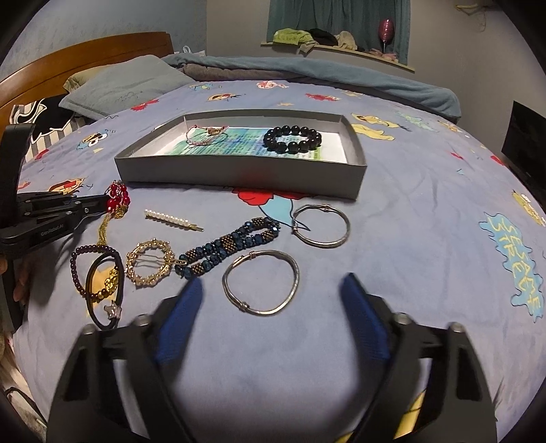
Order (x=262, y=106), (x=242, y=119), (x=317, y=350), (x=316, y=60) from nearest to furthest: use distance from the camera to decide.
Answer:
(x=317, y=350) < (x=242, y=119) < (x=262, y=106) < (x=316, y=60)

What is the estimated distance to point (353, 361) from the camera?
0.268 ft

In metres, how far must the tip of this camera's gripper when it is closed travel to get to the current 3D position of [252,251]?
0.026

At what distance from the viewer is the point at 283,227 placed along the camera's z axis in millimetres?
159

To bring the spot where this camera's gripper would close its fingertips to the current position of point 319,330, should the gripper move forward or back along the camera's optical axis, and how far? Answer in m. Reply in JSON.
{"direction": "back", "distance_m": 0.032}

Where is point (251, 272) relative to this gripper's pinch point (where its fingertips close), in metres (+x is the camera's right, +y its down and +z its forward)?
(-0.013, -0.006, 0.000)

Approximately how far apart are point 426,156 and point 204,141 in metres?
0.376

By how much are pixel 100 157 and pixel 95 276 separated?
0.318 metres

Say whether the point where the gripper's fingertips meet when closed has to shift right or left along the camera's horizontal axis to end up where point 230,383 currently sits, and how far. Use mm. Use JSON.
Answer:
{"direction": "left", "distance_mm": 20}

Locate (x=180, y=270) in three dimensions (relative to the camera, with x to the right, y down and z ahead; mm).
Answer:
(-59, 31, 127)

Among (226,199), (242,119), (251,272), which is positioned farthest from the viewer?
(242,119)

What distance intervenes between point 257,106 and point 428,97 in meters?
0.946

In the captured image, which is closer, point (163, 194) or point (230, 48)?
point (163, 194)

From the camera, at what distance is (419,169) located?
0.778ft

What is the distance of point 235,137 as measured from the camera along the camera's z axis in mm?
308

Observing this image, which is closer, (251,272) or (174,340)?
(174,340)

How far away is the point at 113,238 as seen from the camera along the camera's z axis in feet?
0.492

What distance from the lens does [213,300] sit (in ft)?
0.373

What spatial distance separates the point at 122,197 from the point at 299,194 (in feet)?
0.617

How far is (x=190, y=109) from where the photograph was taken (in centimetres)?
49.5

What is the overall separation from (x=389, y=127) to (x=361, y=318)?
47.1 centimetres

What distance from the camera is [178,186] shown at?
210 mm

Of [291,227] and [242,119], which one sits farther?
[242,119]

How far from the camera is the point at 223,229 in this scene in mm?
158

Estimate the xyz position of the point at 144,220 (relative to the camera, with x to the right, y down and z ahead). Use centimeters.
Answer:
(-11.5, -0.3, 16.9)

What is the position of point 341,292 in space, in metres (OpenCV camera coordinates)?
(0.042, 0.041, 0.113)

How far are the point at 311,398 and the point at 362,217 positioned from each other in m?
0.141
